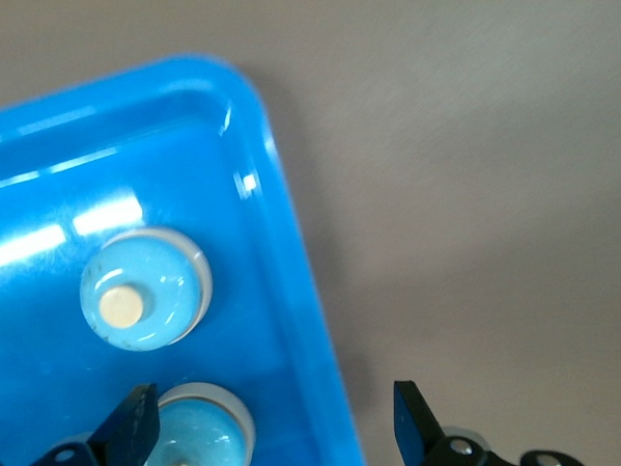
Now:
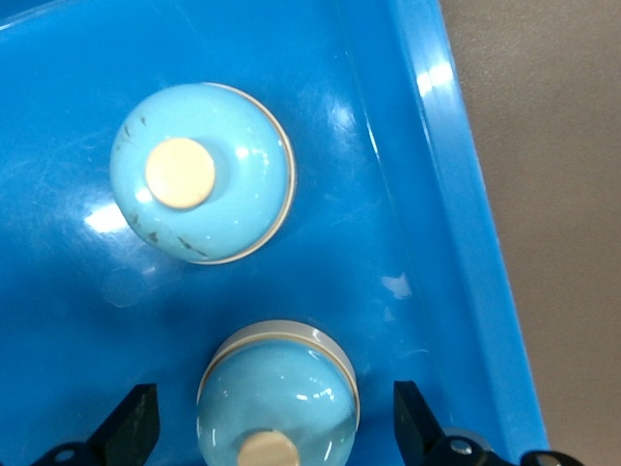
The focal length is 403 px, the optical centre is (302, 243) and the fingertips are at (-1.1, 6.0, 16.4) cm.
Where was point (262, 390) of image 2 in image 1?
[178, 436]
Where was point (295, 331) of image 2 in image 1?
[207, 393]
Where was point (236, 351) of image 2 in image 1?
[167, 405]
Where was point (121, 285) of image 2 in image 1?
[90, 355]
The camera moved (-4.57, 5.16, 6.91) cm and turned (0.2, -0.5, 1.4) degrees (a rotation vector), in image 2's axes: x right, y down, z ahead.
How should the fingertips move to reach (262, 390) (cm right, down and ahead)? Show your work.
In image 1: (178, 436)
Lens distortion: small
Without the rotation = (178, 436) rotated by (-0.2, 0.5, -1.4) degrees = (186, 440)
Disparity in x = 186 - 262 = -76 px
Pixels from centre = 186 - 302 = -116 px
Depth = (focal length * move right - pixels from centre * move ahead) / disparity = (403 * (-4.57) - (-116) * 6.91) / (-76) = (-1841.71 - (-801.56)) / (-76) = -1040.15 / (-76) = 13.7 cm
Right of the camera = (x - centre x) * depth / focal length = (262 - 302) * 13.7 / 403 = -1.4 cm
Down from the camera = (y - centre y) * depth / focal length = (390 - 243) * 13.7 / 403 = 5.0 cm
Offset = (right, down, depth) - fingertips = (-1.4, 5.0, 13.7) - (-1.1, 6.0, 16.4) = (-0.3, -1.0, -2.7) cm
Is that point where the fingertips would close? maybe
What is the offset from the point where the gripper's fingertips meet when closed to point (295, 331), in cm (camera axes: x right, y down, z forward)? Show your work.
In image 1: (207, 393)
Lens distortion: small
Without the rotation = (207, 393) rotated by (-0.2, 0.5, -1.4) degrees = (214, 397)
Disparity in x = 214 - 295 = -81 px
Pixels from centre = 214 - 302 = -88 px
Depth = (focal length * move right - pixels from centre * move ahead) / disparity = (403 * (-4.57) - (-88) * 6.91) / (-81) = (-1841.71 - (-608.08)) / (-81) = -1233.63 / (-81) = 15.2 cm
Right of the camera = (x - centre x) * depth / focal length = (295 - 302) * 15.2 / 403 = -0.3 cm
Down from the camera = (y - centre y) * depth / focal length = (331 - 243) * 15.2 / 403 = 3.3 cm
Offset = (right, down, depth) - fingertips = (-0.3, 3.3, 15.2) - (-1.1, 6.0, 16.4) = (0.8, -2.7, -1.2) cm
Is that point where the fingertips would close? no
